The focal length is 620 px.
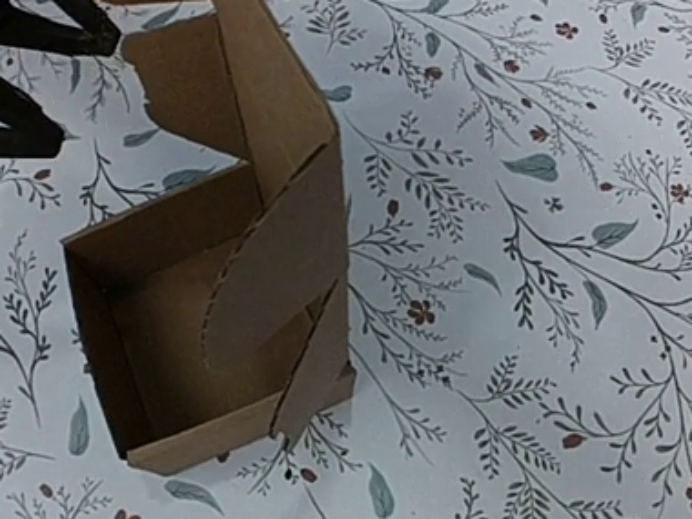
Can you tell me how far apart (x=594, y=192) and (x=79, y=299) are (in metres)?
0.286

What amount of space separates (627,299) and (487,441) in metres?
0.113

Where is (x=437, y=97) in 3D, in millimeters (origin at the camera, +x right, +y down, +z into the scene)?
(57, -101, 375)

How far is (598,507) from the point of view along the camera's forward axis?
27.3cm

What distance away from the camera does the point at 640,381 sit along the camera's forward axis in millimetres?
299

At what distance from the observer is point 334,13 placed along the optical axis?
0.407 meters

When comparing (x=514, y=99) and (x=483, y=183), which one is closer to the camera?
(x=483, y=183)

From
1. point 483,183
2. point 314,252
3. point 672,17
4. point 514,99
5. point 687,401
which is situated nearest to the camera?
point 314,252

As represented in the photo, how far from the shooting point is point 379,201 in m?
0.344

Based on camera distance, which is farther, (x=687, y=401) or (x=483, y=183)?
(x=483, y=183)

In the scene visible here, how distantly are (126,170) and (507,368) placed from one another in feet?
0.805

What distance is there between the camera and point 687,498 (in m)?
0.272

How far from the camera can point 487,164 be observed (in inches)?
13.94

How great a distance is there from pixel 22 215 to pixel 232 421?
204mm

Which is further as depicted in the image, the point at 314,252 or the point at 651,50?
the point at 651,50

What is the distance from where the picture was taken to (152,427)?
29.2 cm

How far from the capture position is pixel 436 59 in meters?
0.387

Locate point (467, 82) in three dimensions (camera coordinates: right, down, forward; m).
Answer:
(0.077, -0.112, 0.379)

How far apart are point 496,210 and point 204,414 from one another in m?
0.191

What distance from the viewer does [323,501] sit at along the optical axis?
27.9 cm

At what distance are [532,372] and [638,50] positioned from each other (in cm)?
25.4

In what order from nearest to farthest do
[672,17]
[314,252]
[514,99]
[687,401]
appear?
1. [314,252]
2. [687,401]
3. [514,99]
4. [672,17]

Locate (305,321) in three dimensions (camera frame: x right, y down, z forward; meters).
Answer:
(-0.021, 0.031, 0.314)
